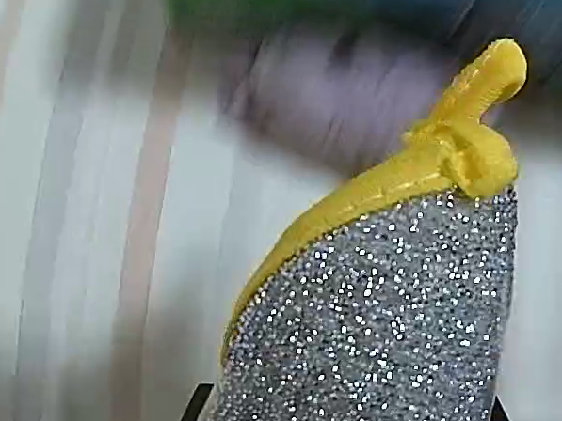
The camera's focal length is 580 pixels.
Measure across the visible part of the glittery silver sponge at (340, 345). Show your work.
True span ≈ 4.9 cm
Opposite edges: (229, 322), (496, 378)
Span in the image = √((496 − 229)² + (378 − 322)²) = 273 px
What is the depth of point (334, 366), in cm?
9.3
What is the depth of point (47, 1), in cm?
25.7
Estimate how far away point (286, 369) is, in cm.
9.5
